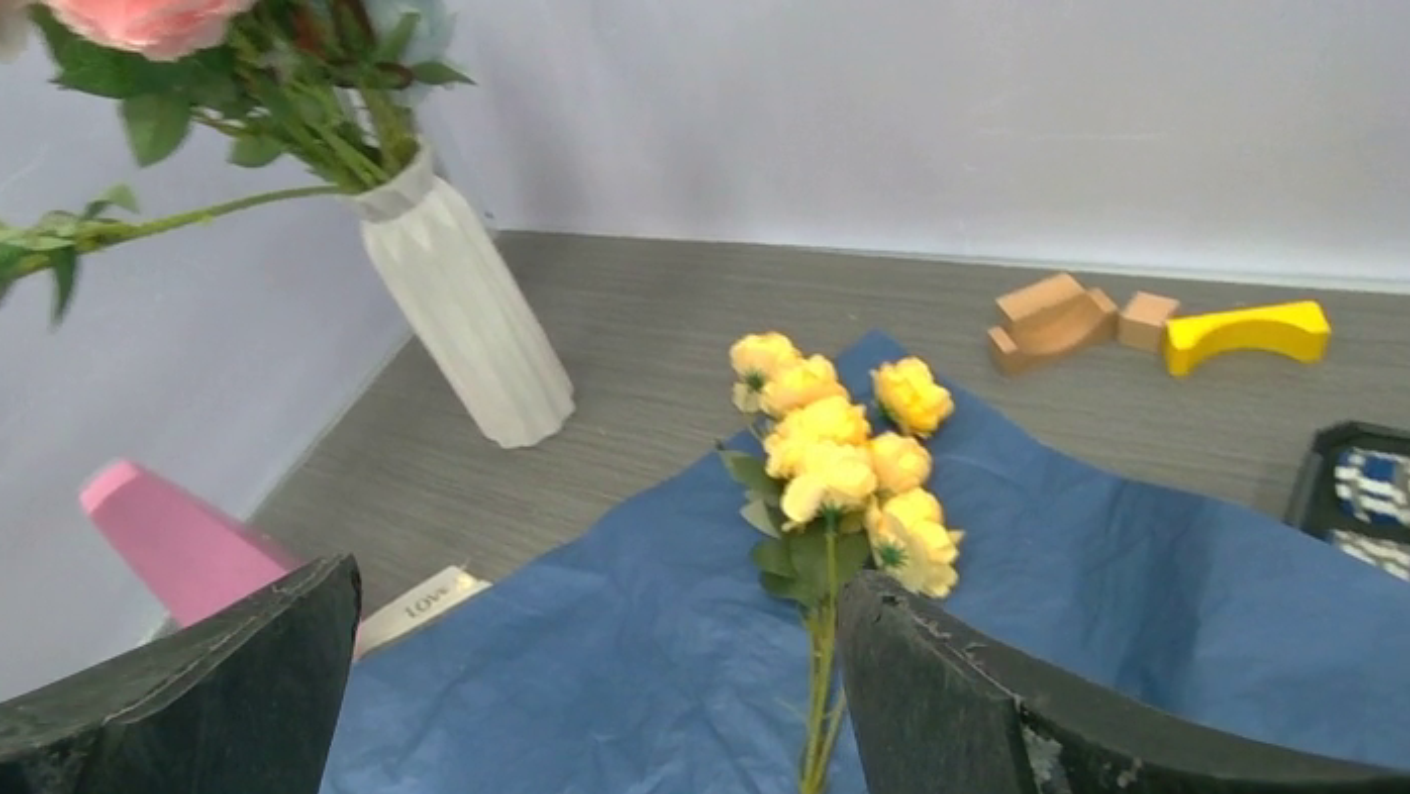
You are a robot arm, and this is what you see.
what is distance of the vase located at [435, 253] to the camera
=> The camera is 57.4 centimetres from the vase located at [435, 253].
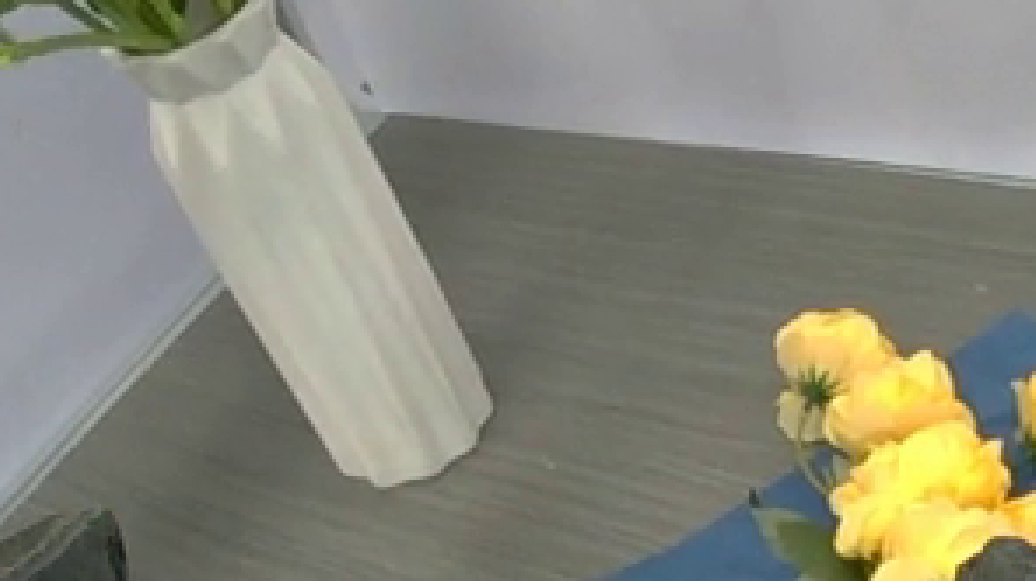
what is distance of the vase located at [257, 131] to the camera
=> The camera is 58.5 centimetres from the vase located at [257, 131].
